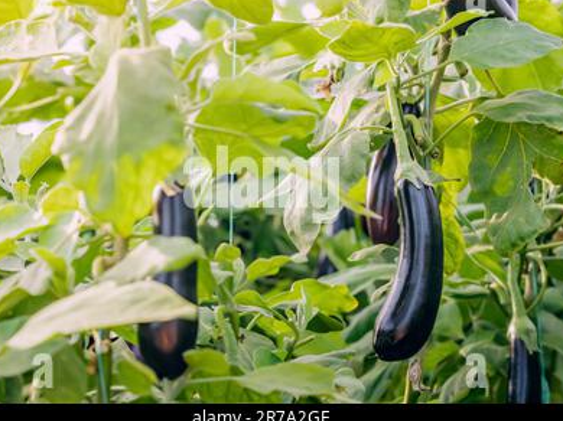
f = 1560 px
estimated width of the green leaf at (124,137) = 12 cm
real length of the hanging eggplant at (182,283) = 20 cm
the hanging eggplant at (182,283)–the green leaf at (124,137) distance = 21 cm
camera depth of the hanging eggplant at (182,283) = 169 cm
